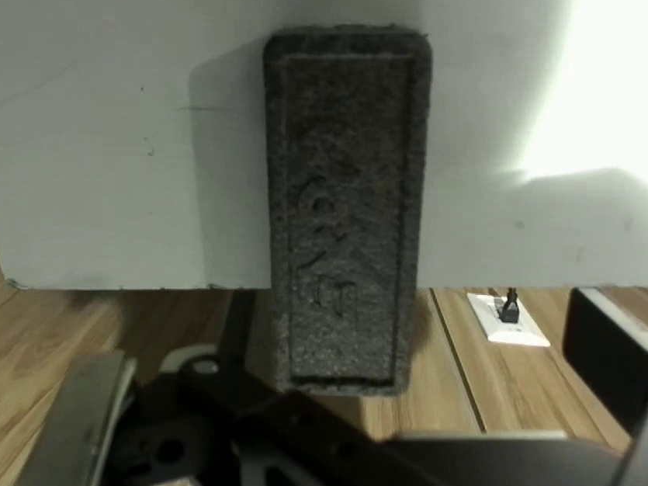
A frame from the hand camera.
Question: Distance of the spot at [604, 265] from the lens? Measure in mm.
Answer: 214 millimetres, roughly.

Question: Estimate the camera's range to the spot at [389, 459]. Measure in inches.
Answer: About 3.1 inches from the camera.

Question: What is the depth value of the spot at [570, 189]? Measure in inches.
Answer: Roughly 8.1 inches from the viewpoint.

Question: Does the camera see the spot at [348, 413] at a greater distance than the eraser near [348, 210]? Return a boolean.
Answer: true

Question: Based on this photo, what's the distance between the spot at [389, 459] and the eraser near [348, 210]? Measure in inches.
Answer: That's roughly 3.8 inches.

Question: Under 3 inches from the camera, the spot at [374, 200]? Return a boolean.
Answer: false

